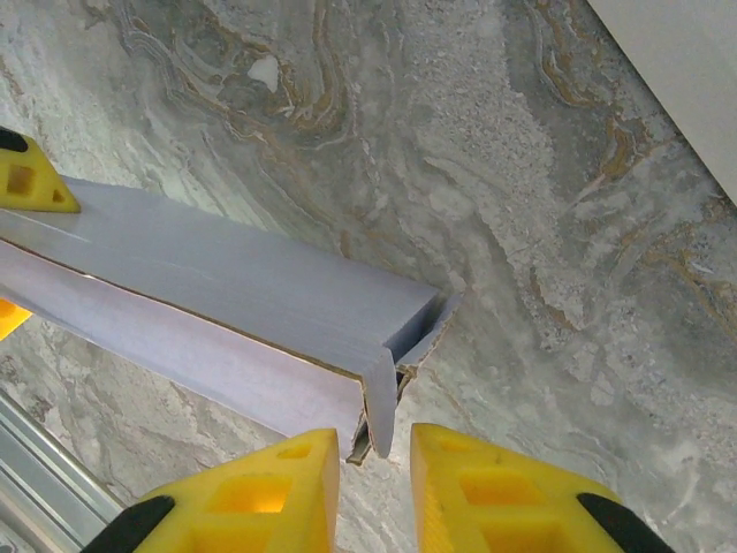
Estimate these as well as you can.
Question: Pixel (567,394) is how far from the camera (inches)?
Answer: ~9.1 in

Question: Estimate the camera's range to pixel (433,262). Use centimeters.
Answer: ~24.6 cm

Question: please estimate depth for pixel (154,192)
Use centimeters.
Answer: ~28.5 cm

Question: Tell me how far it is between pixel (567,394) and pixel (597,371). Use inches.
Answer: ~0.8 in

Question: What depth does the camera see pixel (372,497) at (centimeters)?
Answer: ~26.1 cm

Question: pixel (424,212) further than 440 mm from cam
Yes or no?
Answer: No

